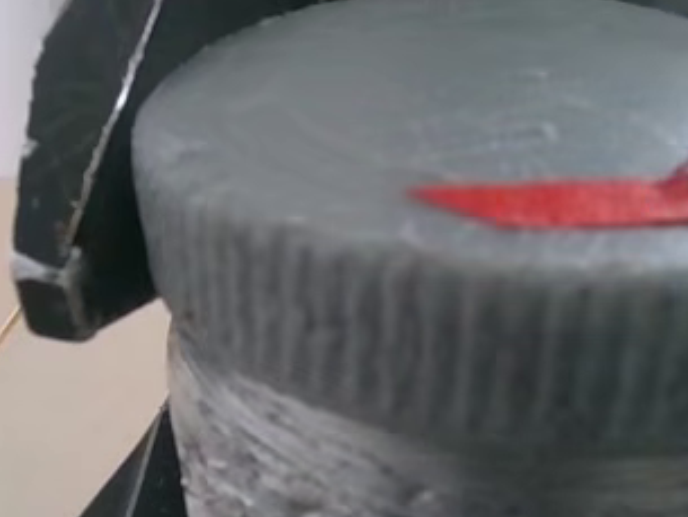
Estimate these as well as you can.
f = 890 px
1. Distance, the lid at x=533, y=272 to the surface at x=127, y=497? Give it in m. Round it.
0.04 metres
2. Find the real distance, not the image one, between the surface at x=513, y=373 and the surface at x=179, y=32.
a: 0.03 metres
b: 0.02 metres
a
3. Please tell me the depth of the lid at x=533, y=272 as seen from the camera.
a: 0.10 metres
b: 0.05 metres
b
